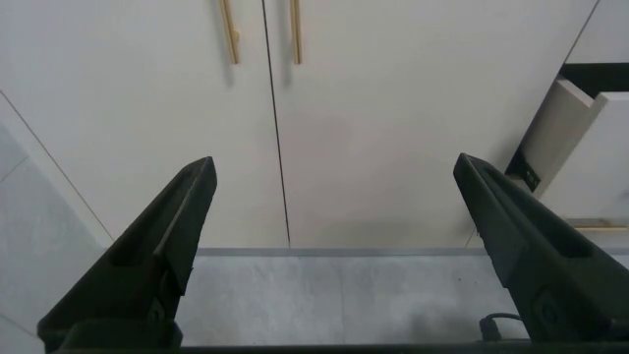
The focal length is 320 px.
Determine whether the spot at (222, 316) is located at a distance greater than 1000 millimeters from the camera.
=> no
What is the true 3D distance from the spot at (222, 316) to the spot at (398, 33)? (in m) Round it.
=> 0.64 meters
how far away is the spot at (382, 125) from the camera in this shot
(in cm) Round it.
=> 49 centimeters
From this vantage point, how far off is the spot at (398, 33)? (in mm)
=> 392 millimeters
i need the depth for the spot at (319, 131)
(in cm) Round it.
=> 49 centimeters
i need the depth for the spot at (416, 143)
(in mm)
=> 511 millimeters
